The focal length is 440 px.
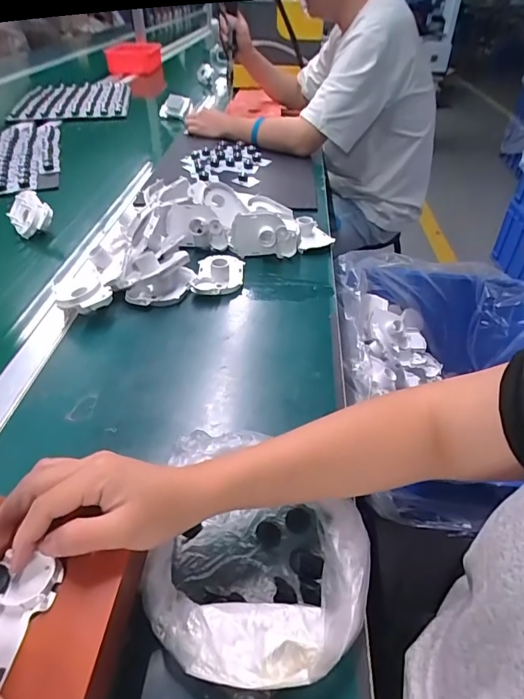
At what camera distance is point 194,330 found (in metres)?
0.567

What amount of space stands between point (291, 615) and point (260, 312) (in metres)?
0.376

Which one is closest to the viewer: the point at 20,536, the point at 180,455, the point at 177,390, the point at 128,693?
the point at 20,536

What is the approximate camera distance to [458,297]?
94.7 centimetres

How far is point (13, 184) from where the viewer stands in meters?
0.858

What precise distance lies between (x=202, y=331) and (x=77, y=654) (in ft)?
1.234

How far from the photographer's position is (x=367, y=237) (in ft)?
4.116

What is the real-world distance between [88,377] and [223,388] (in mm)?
153

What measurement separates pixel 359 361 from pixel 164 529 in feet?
1.592

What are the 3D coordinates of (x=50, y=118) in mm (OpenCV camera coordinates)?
(-580, -635, 1208)

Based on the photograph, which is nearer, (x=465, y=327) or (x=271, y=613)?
(x=271, y=613)

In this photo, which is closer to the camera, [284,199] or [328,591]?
[328,591]

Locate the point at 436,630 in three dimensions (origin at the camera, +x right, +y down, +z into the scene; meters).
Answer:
(0.140, 0.226, 0.355)

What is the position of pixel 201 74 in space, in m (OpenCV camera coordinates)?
(-0.215, -0.973, 1.558)

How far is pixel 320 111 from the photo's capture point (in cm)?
97.7

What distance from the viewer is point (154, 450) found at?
438 millimetres

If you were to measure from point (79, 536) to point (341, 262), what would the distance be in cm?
75.4

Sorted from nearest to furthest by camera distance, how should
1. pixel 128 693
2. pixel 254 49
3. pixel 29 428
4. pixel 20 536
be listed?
pixel 20 536 < pixel 128 693 < pixel 29 428 < pixel 254 49

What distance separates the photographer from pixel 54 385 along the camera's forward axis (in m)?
0.481

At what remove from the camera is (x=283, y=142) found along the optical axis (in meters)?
1.103

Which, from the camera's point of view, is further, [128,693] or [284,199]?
[284,199]

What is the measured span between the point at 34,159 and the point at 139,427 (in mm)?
803

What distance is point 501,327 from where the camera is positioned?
89.3 centimetres
